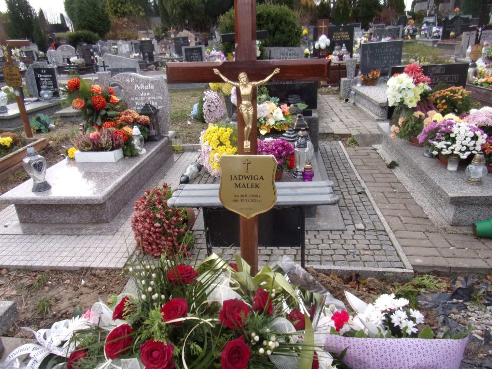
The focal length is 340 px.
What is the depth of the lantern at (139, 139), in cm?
334.6
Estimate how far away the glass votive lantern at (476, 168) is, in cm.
229.0
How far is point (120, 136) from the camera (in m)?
3.420
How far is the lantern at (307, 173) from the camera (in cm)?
265.0
